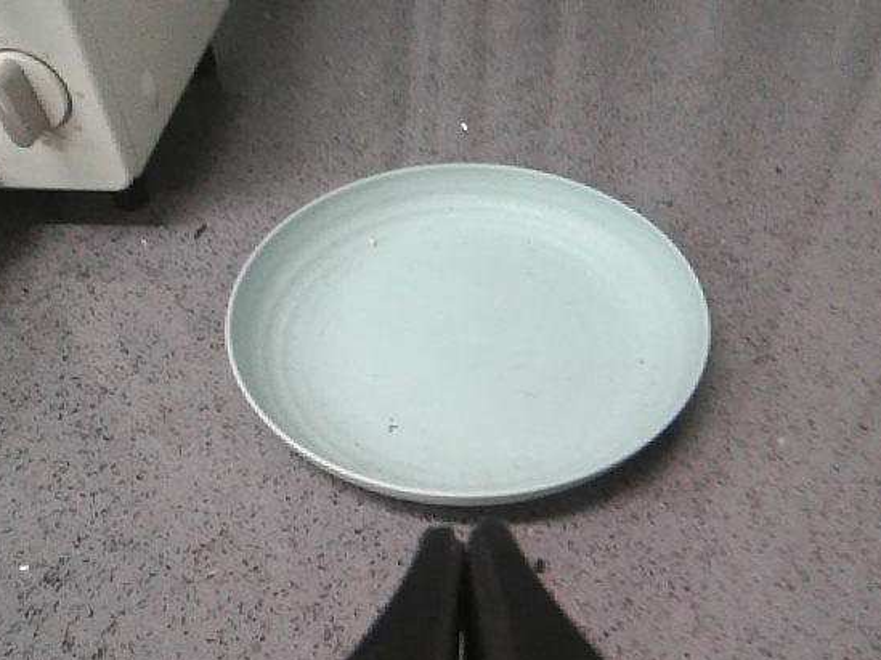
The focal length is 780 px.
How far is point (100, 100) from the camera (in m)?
0.347
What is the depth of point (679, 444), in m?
0.315
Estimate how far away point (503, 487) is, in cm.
29.0
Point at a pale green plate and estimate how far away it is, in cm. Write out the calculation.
Pixel: (459, 333)
Edge pixels: (227, 334), (708, 334)
Size in the image = 708 - 227 = 481 px
Actual size ≈ 19.6 cm
Depth = focal length * actual size / size in the image = 780 * 19.6 / 481 = 31.8 cm
